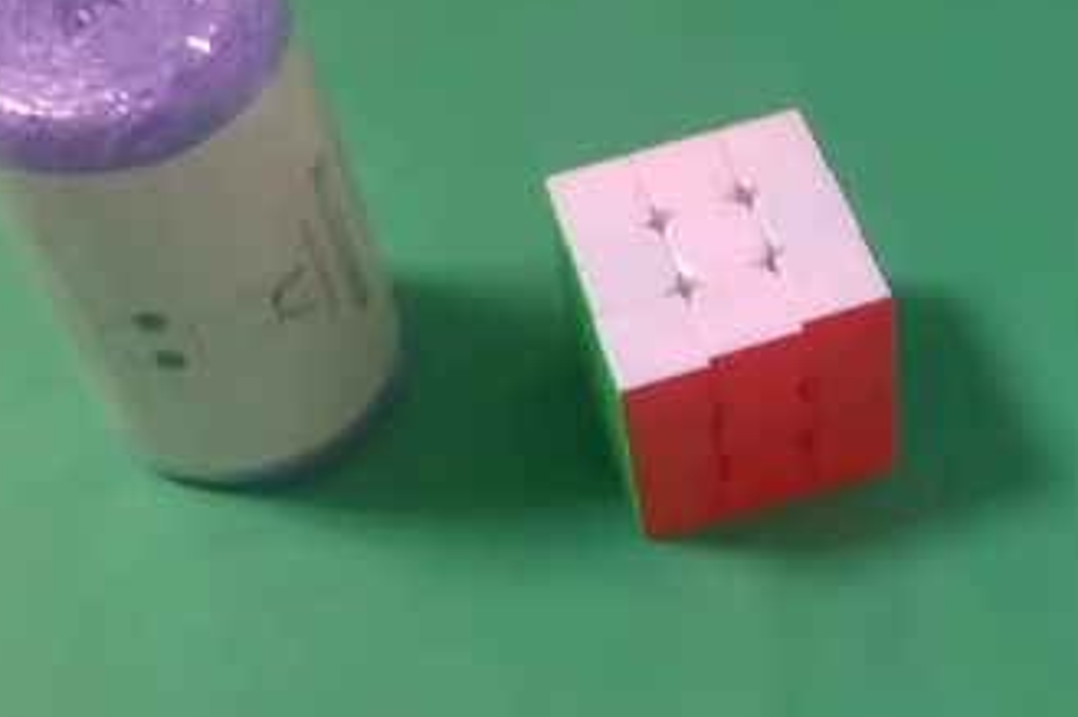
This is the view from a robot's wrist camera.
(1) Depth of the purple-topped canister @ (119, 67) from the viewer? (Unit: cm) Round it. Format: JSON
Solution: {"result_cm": 35}
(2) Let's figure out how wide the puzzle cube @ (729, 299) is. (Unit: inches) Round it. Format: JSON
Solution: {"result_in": 2}
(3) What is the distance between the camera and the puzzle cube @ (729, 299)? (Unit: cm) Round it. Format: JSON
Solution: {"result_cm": 38}
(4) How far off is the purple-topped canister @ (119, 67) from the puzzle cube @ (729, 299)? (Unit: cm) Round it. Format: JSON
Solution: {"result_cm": 12}
